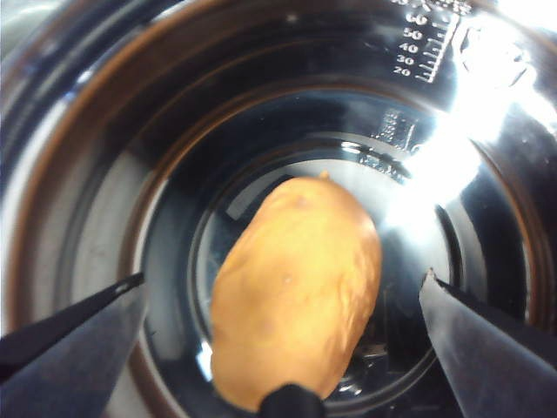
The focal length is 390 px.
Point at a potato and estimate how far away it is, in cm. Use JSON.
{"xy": [296, 287], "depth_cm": 13.3}
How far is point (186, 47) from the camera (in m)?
0.146
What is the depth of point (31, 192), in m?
0.138
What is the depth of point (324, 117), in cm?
19.6
